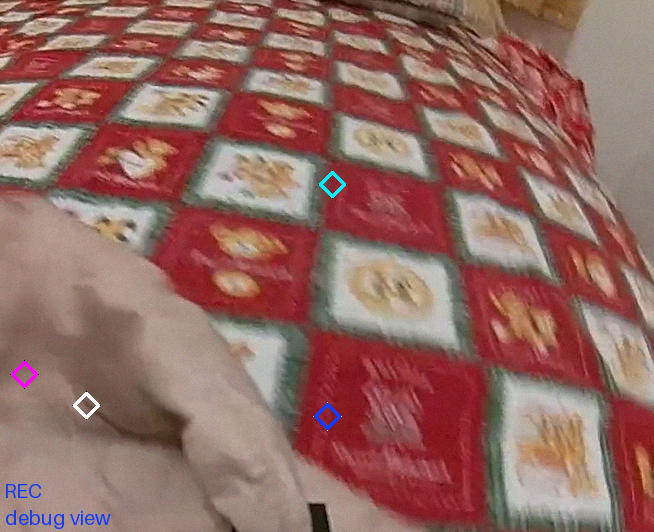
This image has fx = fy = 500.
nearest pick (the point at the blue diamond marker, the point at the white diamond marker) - the point at the white diamond marker
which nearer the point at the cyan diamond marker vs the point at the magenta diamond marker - the point at the magenta diamond marker
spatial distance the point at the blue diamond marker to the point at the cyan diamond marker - 20.4 cm
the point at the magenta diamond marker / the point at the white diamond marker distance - 2.9 cm
